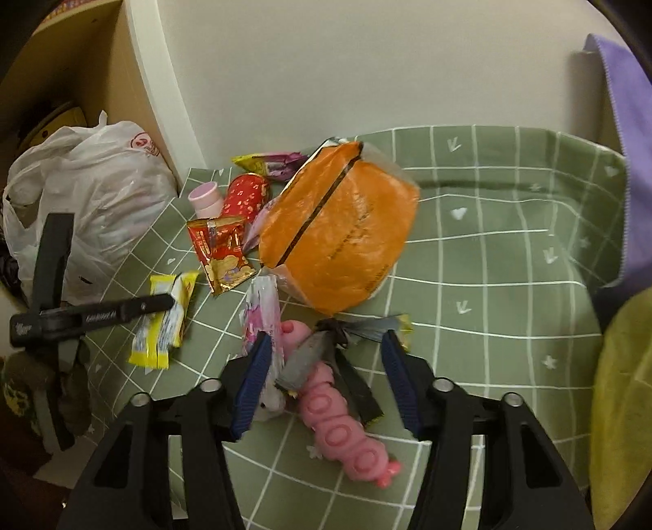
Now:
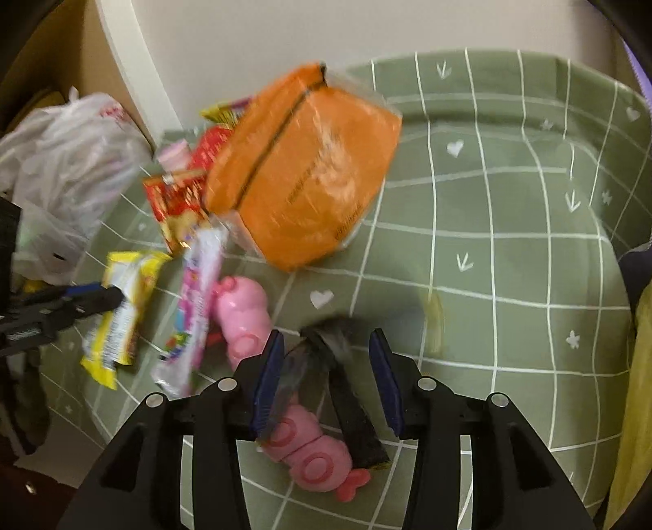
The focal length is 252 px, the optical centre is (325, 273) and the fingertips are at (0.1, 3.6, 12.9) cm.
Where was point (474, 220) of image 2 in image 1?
[472, 273]
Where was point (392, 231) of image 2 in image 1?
[407, 282]
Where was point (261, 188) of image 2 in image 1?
[306, 247]
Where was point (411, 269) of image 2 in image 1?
[422, 313]
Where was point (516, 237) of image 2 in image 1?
[504, 285]
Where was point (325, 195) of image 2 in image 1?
[360, 256]
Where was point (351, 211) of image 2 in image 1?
[379, 269]
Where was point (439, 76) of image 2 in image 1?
[450, 149]
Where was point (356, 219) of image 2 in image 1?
[383, 276]
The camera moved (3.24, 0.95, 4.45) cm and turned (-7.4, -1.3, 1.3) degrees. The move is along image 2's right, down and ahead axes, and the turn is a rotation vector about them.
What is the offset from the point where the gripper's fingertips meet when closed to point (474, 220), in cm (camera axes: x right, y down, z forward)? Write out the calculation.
In image 1: (472, 273)
Lens distortion: too large to triangulate
Estimated depth ≈ 16.2 cm
Right of the camera ≈ 11.2 cm
Down from the camera ≈ -4.0 cm
From the fingertips = (right, down, depth) - fingertips = (11.2, -4.0, 16.2) - (0.1, 3.6, 12.9) = (11.1, -7.6, 3.3) cm
Between the fingers? no
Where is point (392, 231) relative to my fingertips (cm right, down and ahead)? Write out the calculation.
In image 1: (407, 282)
Lens distortion: small
Corrected for the turn = (407, 282) rotated by (7.4, 1.3, -1.3) degrees = (414, 247)
Shift in x = 414 - 392 = 22 px
Pixels from centre = 414 - 325 = 89 px
Depth = (focal length × move right - pixels from centre × move ahead) / shift = (252 × 3.24 - 89 × 4.45) / 22 = (816.48 - 396.05) / 22 = 420.43 / 22 = 19.1 cm
Right of the camera ≈ 5.2 cm
Down from the camera ≈ -3.3 cm
From the fingertips = (right, down, depth) - fingertips = (5.2, -3.3, 19.1) - (0.1, 3.6, 12.9) = (5.1, -6.9, 6.2) cm
Between the fingers? no
